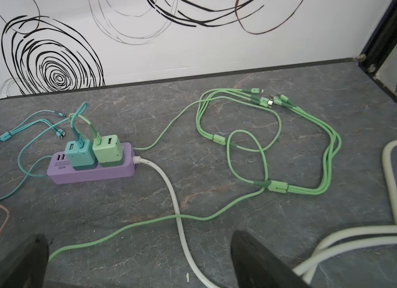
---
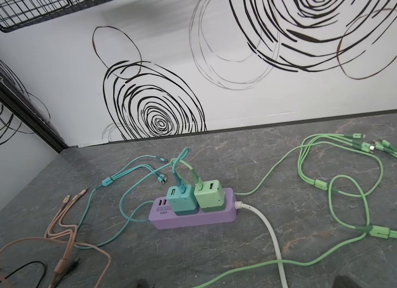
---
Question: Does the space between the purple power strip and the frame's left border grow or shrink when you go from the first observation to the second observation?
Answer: grow

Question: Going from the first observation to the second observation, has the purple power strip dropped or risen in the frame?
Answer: dropped

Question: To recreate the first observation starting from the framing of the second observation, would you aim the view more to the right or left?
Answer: right

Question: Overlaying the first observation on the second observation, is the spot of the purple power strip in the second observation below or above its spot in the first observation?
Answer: below

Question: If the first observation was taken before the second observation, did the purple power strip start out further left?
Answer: yes

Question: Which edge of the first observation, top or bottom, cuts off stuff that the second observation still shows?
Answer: top

